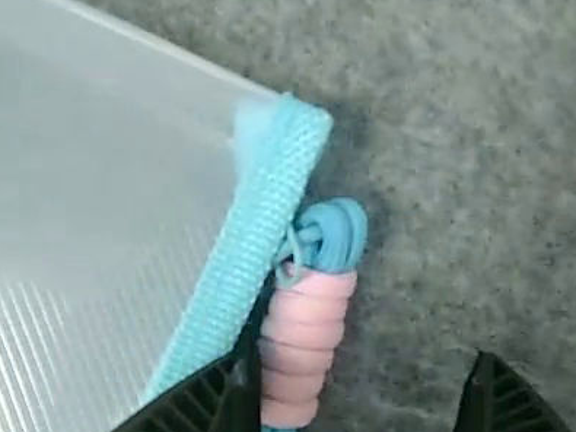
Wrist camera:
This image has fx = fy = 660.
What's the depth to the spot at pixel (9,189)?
Around 14.2 cm.

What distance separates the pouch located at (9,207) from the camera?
14.1 cm, roughly.

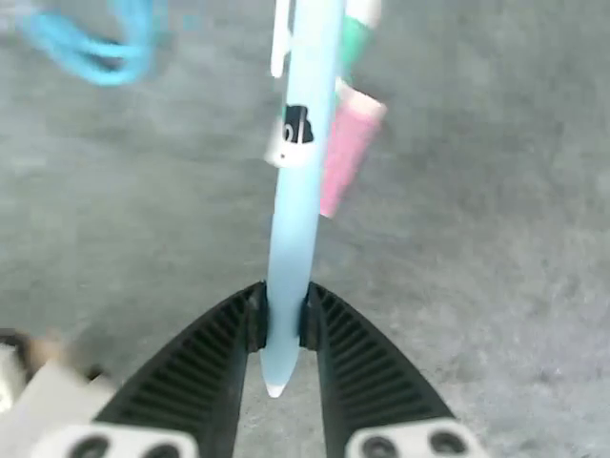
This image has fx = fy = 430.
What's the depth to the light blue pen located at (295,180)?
Around 11.6 cm.

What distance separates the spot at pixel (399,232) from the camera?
23.1 cm, roughly.

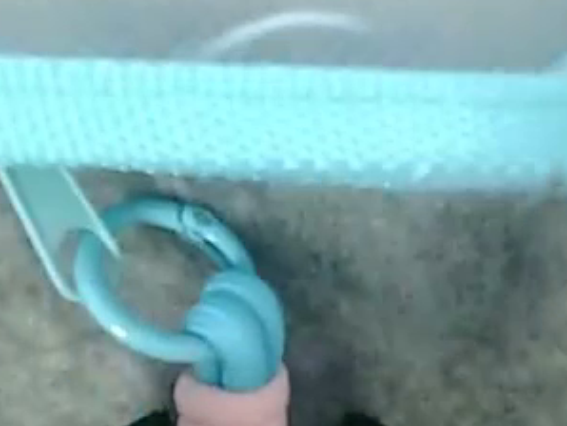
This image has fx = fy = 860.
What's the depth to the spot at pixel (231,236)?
Around 11.2 cm.

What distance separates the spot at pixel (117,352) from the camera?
11.6 cm, roughly.

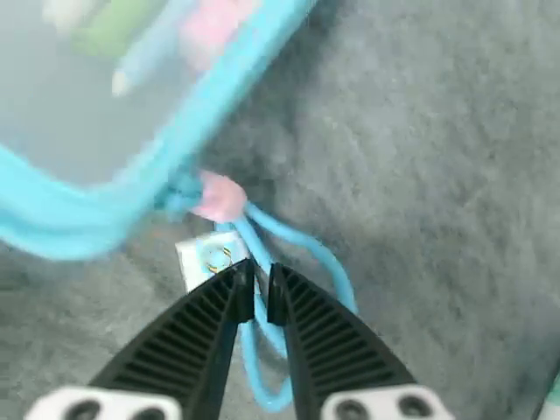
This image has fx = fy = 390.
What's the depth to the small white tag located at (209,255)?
Around 17.6 cm.

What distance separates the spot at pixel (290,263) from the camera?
17.8 cm, roughly.

